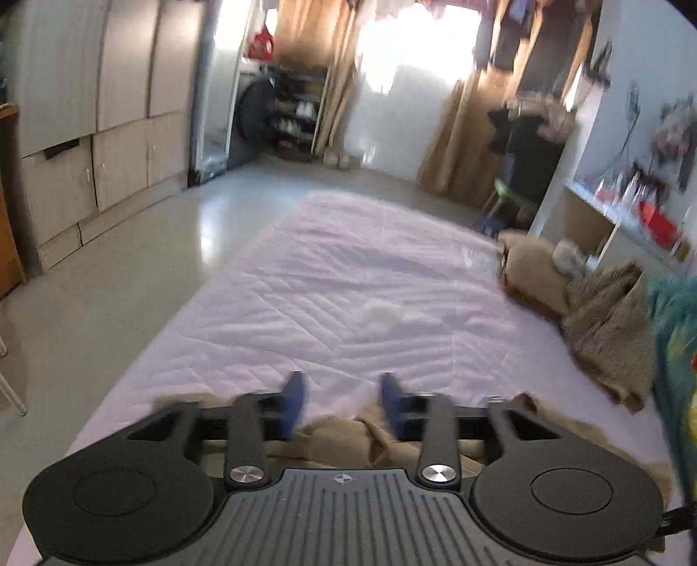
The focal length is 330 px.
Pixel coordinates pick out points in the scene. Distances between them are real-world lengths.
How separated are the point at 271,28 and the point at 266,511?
10.424ft

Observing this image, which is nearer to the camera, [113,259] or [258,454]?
[258,454]

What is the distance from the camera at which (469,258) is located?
0.560m

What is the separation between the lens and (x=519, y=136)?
5.078ft

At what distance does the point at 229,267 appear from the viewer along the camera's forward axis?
1.359 ft

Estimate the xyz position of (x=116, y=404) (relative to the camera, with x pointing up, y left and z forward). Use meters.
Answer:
(-0.092, 0.207, 0.233)

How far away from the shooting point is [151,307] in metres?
1.006

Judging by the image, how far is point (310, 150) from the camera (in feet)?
9.040

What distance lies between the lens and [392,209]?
661 millimetres

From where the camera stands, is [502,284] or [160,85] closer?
[502,284]

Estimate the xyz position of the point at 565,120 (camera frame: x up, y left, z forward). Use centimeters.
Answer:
(102.9, -124.0, 132.2)

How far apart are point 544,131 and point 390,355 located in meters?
1.862

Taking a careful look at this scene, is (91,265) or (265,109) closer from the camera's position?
(91,265)

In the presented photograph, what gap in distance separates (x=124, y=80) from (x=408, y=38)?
223.2 centimetres

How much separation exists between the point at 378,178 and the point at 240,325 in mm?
2615

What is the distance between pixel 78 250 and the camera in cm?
113.3

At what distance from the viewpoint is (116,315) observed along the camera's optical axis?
93.5cm
